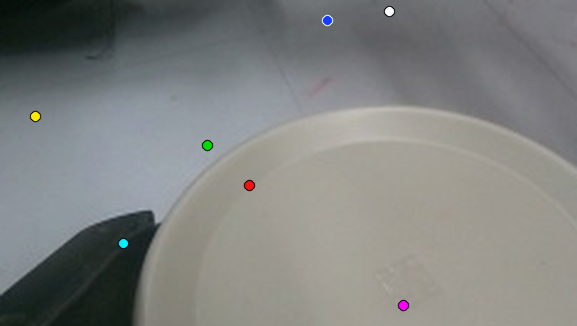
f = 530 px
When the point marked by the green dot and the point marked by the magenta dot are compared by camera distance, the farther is the point marked by the green dot.
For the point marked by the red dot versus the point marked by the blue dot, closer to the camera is the point marked by the red dot.
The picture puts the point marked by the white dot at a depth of 8.7 inches.
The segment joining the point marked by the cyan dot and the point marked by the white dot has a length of 6.8 inches.
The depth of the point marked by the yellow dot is 7.9 inches.
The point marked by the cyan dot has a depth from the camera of 3.2 inches.
